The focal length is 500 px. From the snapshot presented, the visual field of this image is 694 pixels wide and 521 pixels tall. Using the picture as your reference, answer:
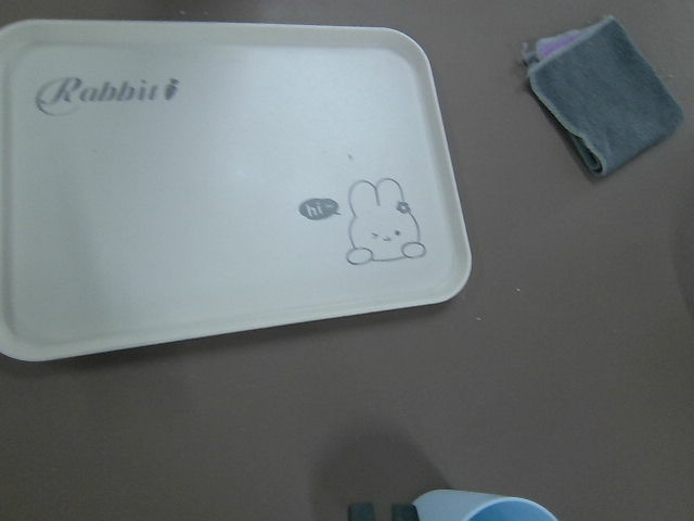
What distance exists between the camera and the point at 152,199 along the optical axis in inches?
12.86

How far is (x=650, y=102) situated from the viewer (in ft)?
1.50

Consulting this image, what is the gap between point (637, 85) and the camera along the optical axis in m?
0.46

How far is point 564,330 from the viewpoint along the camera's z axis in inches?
15.17

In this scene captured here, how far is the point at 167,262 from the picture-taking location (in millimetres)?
319

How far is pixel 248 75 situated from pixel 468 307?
9.17 inches

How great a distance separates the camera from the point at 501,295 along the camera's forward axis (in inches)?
14.89

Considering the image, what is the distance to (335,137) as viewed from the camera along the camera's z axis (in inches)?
14.69

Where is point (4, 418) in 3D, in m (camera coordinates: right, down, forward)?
(-0.188, 0.085, 0.276)

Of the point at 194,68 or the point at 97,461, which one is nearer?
the point at 97,461

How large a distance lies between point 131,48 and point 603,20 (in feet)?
1.36

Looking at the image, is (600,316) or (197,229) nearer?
(197,229)

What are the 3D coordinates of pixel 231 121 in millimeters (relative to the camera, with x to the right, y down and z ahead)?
(-81, -100, 355)

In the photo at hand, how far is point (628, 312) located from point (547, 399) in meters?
0.11

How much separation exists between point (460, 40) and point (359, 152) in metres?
0.15

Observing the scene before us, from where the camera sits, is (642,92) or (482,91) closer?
(482,91)

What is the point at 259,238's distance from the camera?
339 mm

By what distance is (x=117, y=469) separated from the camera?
28.4cm

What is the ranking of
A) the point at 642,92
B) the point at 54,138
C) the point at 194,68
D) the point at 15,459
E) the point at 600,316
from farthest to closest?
the point at 642,92 → the point at 600,316 → the point at 194,68 → the point at 54,138 → the point at 15,459

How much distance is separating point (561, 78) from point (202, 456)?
40.8 cm

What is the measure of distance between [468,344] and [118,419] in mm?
232

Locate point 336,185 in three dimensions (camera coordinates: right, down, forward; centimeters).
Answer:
(-0.8, -5.6, 36.4)

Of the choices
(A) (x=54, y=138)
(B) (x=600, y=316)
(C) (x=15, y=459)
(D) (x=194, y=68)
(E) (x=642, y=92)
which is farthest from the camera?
(E) (x=642, y=92)
